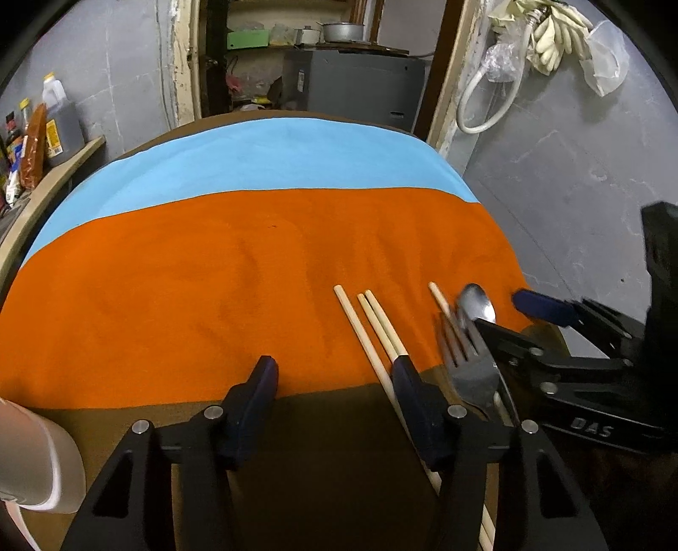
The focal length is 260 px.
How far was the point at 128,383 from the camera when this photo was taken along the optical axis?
0.10 m

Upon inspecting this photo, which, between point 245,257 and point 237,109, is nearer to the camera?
point 245,257

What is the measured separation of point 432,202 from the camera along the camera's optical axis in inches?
8.42

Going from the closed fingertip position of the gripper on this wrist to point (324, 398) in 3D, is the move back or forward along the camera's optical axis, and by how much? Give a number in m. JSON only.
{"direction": "back", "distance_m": 0.020}

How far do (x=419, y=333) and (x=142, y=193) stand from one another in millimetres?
243

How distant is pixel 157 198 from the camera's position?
0.17 metres

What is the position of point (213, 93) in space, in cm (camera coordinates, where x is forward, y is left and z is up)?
(91.5, 61.6, 102.3)

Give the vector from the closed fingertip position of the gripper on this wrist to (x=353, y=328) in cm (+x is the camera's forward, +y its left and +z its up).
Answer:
(0.2, -1.0, 1.8)

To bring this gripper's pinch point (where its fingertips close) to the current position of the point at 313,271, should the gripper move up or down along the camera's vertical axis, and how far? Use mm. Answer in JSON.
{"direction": "up", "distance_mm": 49}

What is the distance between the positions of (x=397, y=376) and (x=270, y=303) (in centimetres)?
7.4

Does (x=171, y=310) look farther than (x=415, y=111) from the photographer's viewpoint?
No

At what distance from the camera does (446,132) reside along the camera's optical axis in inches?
24.40

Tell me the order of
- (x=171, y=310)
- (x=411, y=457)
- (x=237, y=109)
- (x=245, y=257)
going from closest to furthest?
(x=411, y=457) → (x=171, y=310) → (x=245, y=257) → (x=237, y=109)

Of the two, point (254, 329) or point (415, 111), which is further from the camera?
point (415, 111)

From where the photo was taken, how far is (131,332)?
11.1cm

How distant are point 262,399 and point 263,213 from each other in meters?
0.13

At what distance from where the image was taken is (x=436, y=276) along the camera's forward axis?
0.17 meters

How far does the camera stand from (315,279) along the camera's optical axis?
14.8 cm

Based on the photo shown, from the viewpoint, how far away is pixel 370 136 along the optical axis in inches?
10.89

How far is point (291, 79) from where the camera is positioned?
0.86 metres

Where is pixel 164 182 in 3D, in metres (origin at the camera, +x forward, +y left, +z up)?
(0.179, 0.151, 0.100)

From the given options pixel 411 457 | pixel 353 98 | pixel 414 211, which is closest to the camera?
pixel 411 457

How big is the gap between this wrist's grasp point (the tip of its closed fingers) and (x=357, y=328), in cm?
2.1

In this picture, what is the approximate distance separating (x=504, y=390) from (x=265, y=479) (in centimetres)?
11.6

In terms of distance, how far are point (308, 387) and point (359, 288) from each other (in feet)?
0.21

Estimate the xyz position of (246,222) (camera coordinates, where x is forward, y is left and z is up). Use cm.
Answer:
(16.5, 6.0, 5.0)

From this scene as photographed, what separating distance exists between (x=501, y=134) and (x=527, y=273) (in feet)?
1.35
